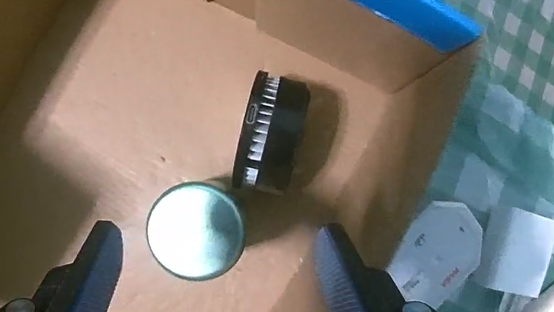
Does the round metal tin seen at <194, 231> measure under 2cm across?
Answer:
no
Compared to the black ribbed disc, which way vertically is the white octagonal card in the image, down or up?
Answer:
down
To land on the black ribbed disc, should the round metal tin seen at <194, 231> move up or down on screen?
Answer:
up
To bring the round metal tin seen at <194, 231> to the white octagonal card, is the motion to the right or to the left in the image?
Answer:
right
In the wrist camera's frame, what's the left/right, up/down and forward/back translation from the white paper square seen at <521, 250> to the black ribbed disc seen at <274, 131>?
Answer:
left 15.7cm, up 7.1cm and back 0.8cm
